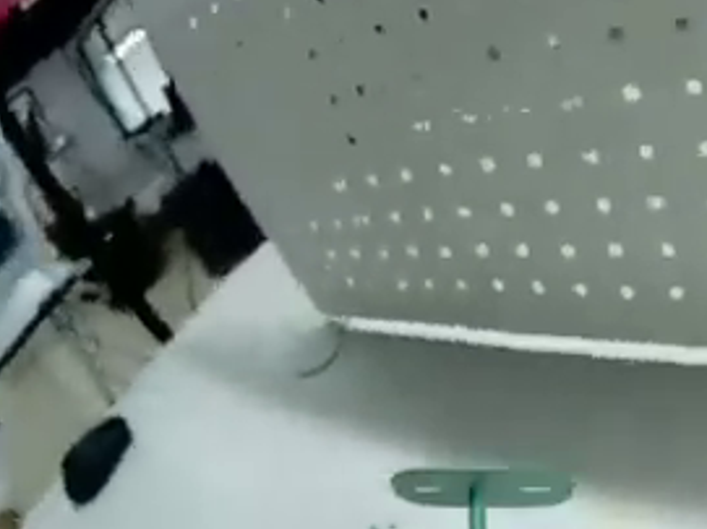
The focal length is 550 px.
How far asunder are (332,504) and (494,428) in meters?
0.10

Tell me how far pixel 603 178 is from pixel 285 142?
0.19 m

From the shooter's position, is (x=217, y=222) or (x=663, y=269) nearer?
(x=663, y=269)

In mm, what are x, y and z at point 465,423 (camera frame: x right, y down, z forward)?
(62, 91, 301)

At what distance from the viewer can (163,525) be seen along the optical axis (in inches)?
14.36

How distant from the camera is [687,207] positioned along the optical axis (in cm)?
19.7

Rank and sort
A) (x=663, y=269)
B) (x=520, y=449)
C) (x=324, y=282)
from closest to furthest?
1. (x=663, y=269)
2. (x=520, y=449)
3. (x=324, y=282)

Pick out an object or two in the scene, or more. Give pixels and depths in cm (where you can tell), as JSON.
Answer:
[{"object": "green T-shaped hook", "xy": [481, 493], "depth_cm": 12.4}, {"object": "thin cable", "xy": [330, 358]}]

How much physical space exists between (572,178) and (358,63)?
11.6 cm

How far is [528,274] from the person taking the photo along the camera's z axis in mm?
284

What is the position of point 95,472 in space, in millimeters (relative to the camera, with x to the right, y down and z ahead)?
(-246, 181, 443)

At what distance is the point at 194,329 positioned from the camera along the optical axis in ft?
1.99

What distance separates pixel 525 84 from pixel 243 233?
8.760ft

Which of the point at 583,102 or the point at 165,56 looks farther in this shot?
the point at 165,56

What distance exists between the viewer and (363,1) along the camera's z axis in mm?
230

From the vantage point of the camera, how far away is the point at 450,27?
214mm

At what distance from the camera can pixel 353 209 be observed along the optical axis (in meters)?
0.34

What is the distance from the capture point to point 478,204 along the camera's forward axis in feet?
0.89
